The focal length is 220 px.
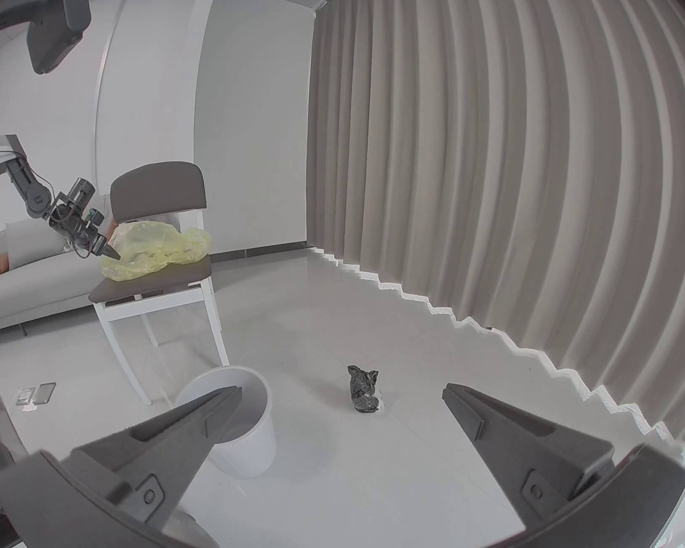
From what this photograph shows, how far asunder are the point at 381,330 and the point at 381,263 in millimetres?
635

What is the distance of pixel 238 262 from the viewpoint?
78.86 inches

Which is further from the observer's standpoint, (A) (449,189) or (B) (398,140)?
(B) (398,140)

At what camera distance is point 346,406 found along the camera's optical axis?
65.7cm

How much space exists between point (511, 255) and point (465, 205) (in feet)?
1.16

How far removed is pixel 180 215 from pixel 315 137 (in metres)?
1.60

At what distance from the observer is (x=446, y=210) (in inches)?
43.68

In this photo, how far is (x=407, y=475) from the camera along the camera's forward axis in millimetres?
431

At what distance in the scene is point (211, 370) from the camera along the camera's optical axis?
18.54 inches

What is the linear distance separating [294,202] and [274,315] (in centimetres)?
151.2

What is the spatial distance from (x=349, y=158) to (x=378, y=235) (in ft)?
2.22

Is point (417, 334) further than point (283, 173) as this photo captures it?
No

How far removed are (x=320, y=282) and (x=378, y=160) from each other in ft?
3.29

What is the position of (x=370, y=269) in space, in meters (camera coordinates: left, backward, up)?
(-0.232, -1.766, 0.038)

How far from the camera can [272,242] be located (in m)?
2.29

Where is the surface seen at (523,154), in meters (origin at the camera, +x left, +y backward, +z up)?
(-0.806, -0.717, 0.537)

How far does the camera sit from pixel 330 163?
6.220 ft

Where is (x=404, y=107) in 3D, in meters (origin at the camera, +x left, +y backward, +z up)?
(-0.401, -1.166, 1.070)

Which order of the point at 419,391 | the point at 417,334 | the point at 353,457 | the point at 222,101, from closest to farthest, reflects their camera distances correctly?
the point at 353,457 < the point at 419,391 < the point at 417,334 < the point at 222,101

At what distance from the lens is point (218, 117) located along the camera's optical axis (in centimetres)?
158.5

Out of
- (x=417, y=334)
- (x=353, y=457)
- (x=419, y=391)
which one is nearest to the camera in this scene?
(x=353, y=457)

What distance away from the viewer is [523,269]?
873 mm

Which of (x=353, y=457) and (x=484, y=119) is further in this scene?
(x=484, y=119)
